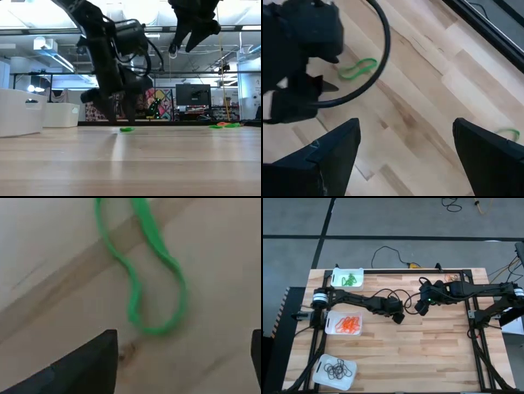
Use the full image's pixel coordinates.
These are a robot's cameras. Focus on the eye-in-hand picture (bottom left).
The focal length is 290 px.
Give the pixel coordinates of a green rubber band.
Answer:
[141, 254]

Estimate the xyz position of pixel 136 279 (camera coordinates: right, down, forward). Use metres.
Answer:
(0.003, -0.007, 0.128)

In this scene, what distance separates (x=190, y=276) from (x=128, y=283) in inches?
1.10

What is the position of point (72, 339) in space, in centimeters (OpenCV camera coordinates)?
(-2.5, 1.9, 12.9)

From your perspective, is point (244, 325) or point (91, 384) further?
point (244, 325)

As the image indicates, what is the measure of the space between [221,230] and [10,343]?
0.11 metres

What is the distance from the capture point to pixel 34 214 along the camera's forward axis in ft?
0.43

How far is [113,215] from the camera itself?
13.0cm

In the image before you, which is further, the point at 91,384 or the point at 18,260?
the point at 18,260

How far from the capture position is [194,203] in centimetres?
12.9

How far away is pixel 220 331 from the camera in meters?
0.13

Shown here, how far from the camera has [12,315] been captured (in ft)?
0.43

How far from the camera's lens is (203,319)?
12.6 cm

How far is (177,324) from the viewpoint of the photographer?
0.416ft

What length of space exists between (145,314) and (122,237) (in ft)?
0.12

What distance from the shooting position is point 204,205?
0.422ft

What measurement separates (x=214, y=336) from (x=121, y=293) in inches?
1.81
